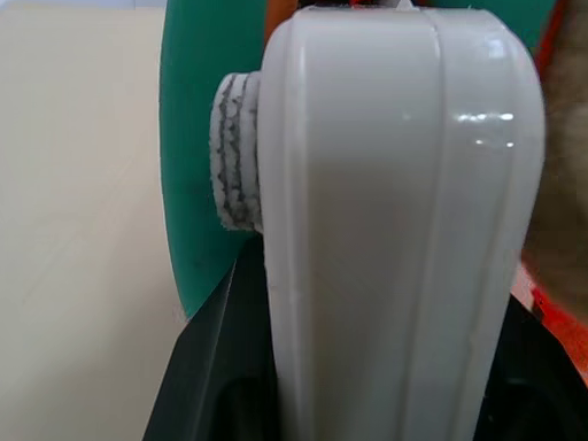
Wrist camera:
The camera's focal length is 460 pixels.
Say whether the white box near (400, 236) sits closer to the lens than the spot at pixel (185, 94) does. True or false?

True

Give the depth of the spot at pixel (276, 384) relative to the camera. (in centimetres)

About 6.0 centimetres from the camera.

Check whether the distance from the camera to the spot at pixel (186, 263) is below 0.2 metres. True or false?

True

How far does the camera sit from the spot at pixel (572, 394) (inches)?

Somewhere near 2.2 inches.

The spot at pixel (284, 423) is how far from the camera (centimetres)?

It's 6.2 centimetres away.

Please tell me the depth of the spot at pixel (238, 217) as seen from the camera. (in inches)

The depth is 2.6 inches.

